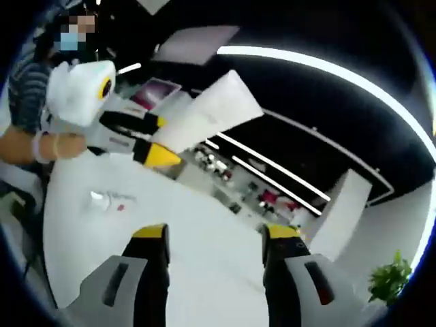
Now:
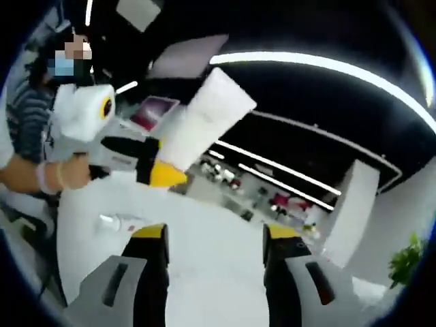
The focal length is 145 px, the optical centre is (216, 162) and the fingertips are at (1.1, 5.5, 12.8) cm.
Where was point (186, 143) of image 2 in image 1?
[183, 133]
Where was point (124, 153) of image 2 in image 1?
[122, 133]
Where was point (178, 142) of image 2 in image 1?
[176, 131]
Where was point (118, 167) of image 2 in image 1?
[116, 149]
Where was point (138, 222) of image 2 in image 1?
[127, 201]
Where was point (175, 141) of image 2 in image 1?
[173, 129]
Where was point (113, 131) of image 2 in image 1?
[113, 105]
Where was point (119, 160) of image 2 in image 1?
[117, 141]
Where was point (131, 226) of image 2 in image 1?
[121, 205]
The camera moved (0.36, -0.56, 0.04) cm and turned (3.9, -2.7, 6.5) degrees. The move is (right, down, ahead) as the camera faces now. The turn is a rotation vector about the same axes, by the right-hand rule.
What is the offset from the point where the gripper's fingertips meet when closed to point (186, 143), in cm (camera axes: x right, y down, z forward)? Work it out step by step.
In image 1: (183, 133)
Lens distortion: small
Corrected for the turn = (183, 133) rotated by (-3.9, 2.7, -6.5) degrees = (188, 147)
Parallax in y = 147 − 143 = 4 px, too small to triangulate
Depth ≈ 16.8 cm
Right of the camera = (x − centre x) × depth / focal length = (186 − 216) × 16.8 / 145 = -3.5 cm
Down from the camera = (y − centre y) × depth / focal length = (143 − 162) × 16.8 / 145 = -2.2 cm
From the fingertips = (right, down, depth) − fingertips = (-3.5, -2.2, 16.8) − (1.1, 5.5, 12.8) = (-4.6, -7.7, 4.0) cm
Would closing now pinch that exact spot? no
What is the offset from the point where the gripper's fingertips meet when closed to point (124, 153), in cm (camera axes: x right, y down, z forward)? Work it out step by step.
In image 1: (122, 133)
Lens distortion: too large to triangulate
Depth ≈ 14.9 cm
Right of the camera ≈ -11.1 cm
Down from the camera ≈ -1.1 cm
From the fingertips = (right, down, depth) − fingertips = (-11.1, -1.1, 14.9) − (1.1, 5.5, 12.8) = (-12.2, -6.6, 2.1) cm
Would closing now pinch that exact spot? no
